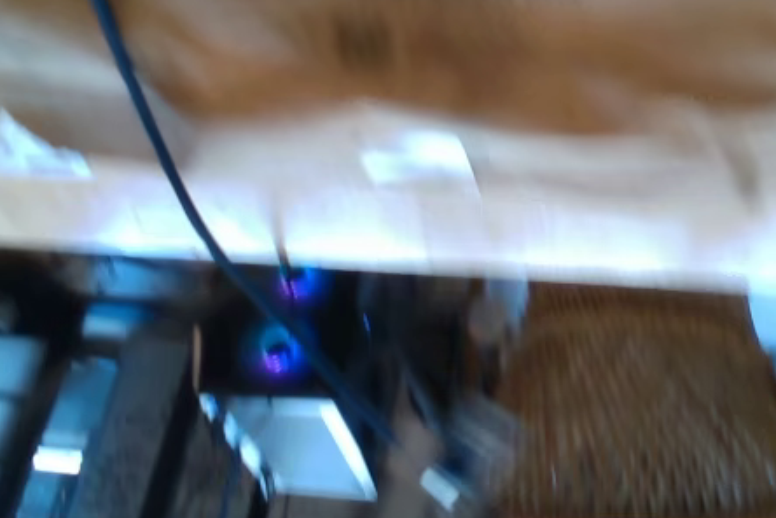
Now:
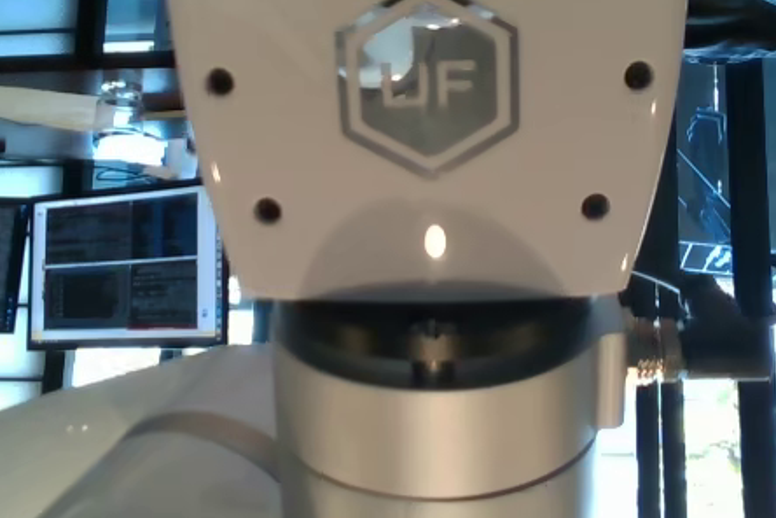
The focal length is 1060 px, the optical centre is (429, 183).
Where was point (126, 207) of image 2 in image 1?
out of view
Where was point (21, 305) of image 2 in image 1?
out of view
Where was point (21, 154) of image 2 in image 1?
out of view
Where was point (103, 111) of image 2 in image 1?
out of view
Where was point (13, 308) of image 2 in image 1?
out of view
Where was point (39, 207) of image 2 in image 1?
out of view
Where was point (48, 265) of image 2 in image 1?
out of view
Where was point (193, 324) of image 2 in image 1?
out of view
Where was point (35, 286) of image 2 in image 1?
out of view
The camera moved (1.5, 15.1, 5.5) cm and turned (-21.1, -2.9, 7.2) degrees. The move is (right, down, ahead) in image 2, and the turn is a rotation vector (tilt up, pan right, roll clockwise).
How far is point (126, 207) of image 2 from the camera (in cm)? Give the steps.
In image 1: out of view, so can't triangulate
Depth by eye ≈ 196.6 cm
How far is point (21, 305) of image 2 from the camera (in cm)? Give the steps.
In image 1: out of view, so can't triangulate
Depth by eye ≈ 210.2 cm
